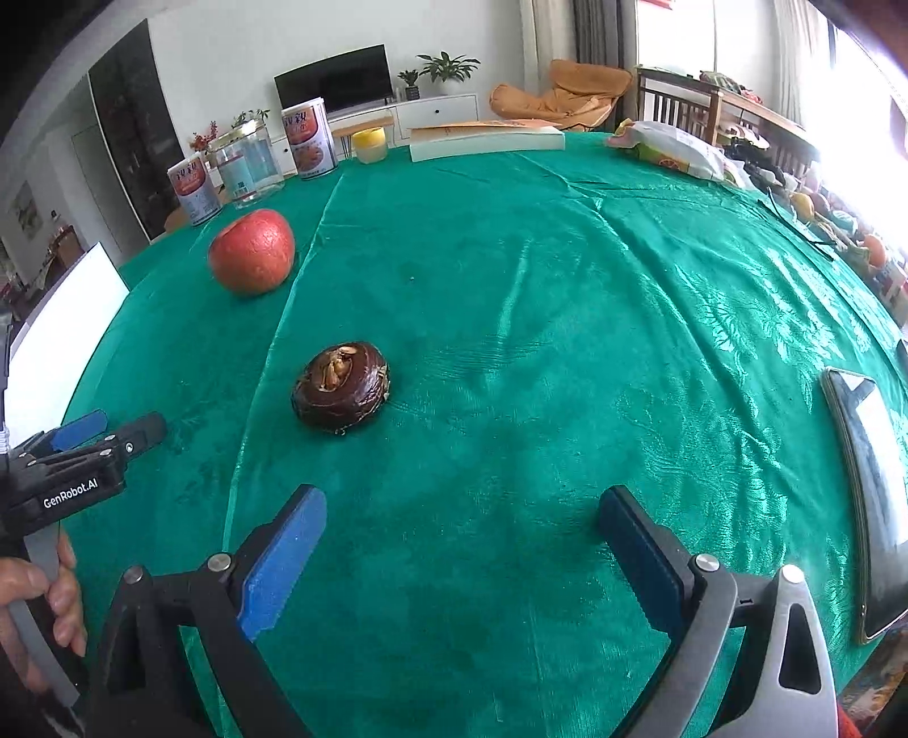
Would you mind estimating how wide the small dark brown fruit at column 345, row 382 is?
approx. 4.4cm

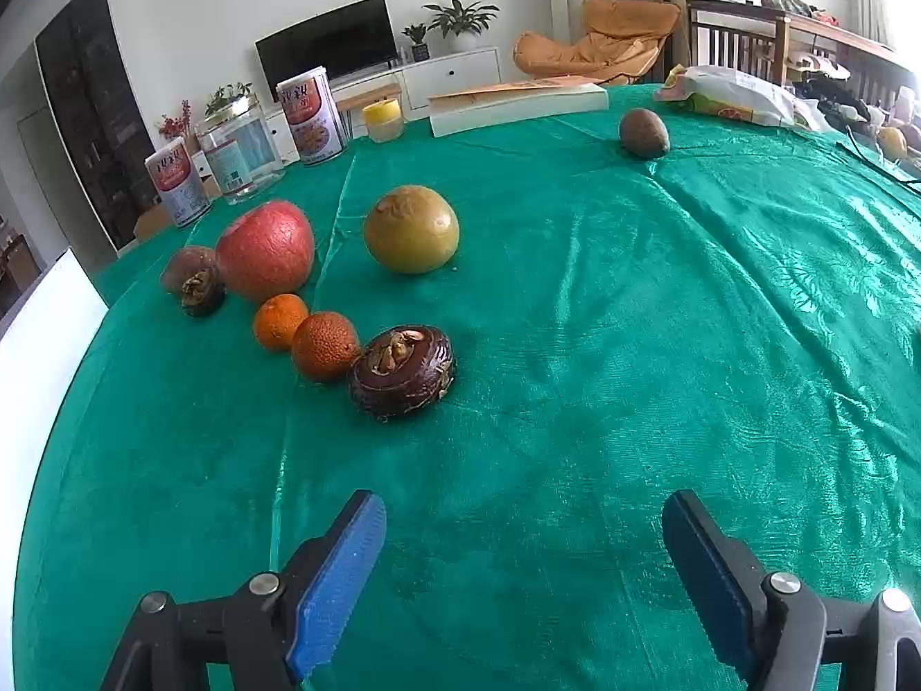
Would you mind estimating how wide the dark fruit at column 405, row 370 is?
approx. 4.4cm

